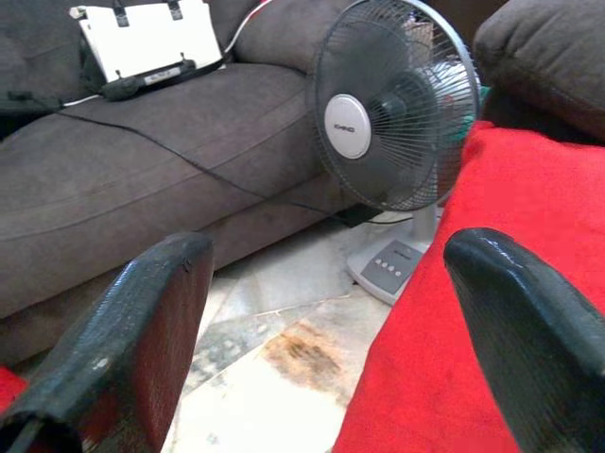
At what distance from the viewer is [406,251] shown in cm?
82.7

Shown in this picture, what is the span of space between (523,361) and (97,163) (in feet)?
2.37

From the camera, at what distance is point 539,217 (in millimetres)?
311

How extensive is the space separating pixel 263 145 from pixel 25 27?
0.68m

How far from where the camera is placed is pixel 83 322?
62mm

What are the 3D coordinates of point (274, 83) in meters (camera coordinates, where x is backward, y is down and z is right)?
(-0.774, -0.290, -0.062)

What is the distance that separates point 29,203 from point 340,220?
67.1cm

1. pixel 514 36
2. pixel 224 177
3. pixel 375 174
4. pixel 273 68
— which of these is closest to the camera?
pixel 514 36

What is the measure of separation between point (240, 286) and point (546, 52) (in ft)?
2.46

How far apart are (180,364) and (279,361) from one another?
69.6 cm

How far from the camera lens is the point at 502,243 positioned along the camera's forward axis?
0.09 meters

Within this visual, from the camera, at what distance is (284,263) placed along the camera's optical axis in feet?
3.13

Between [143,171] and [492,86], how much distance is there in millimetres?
555

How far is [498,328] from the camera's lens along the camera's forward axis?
0.257 feet

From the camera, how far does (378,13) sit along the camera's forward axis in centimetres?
52.7

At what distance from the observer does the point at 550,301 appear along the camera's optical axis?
6.6 centimetres

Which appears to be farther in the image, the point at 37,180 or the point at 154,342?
the point at 37,180

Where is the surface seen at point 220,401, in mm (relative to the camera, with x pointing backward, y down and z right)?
(-691, 317, -153)

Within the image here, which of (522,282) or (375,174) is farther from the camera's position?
(375,174)

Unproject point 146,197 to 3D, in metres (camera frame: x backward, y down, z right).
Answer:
(-0.679, -0.051, -0.282)

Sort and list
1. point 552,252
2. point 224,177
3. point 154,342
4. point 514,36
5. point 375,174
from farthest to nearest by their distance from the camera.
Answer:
point 224,177 → point 375,174 → point 514,36 → point 552,252 → point 154,342

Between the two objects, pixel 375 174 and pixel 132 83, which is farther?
pixel 132 83

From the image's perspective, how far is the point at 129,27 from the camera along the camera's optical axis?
873 millimetres
